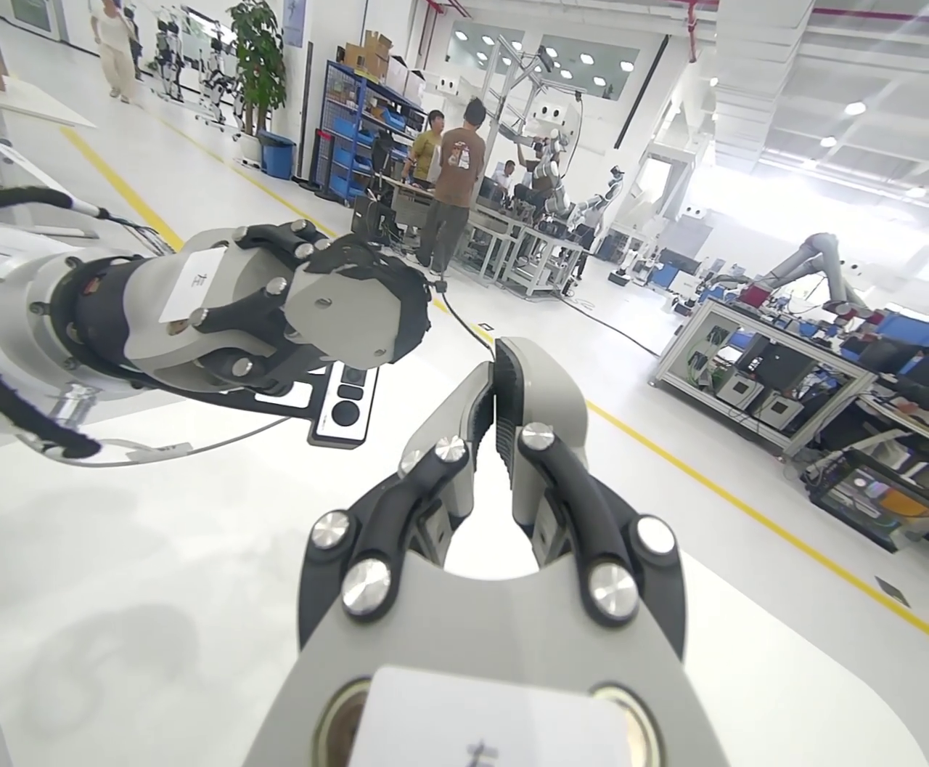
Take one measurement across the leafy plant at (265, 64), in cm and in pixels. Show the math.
True size: about 53.8 cm
Endpoints: (239, 68), (284, 62)
Apparent size = sqrt((284 - 239)^2 + (68 - 62)^2) = 45 px
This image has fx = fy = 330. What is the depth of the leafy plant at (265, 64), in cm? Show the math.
Distance = focal length * true size / apparent size = 330 * 53.8 / 45 = 394.5 cm
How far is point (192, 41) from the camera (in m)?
4.351
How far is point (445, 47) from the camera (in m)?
5.909
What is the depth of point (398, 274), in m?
0.126
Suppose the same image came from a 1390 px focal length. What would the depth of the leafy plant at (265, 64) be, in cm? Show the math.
Distance = focal length * true size / apparent size = 1390 * 53.8 / 45 = 1661.8 cm
